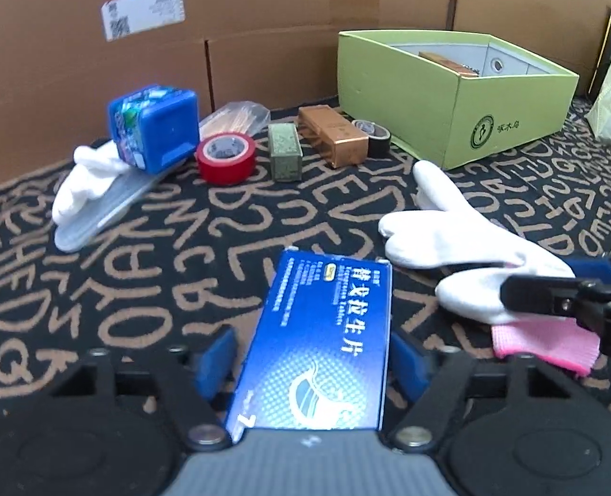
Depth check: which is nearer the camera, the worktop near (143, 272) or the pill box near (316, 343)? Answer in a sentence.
Measured from the camera, the closer of the worktop near (143, 272) and the pill box near (316, 343) is the pill box.
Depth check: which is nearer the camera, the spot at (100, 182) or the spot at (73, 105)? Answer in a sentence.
Measured from the camera, the closer of the spot at (100, 182) and the spot at (73, 105) is the spot at (100, 182).
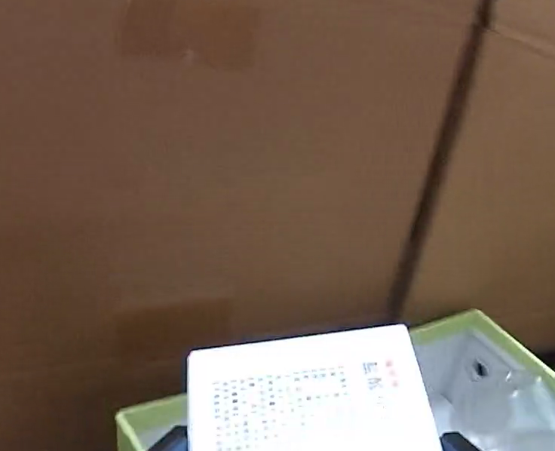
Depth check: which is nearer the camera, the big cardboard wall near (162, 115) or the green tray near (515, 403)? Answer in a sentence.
Measured from the camera, the closer of the big cardboard wall near (162, 115) and the green tray near (515, 403) is the big cardboard wall.
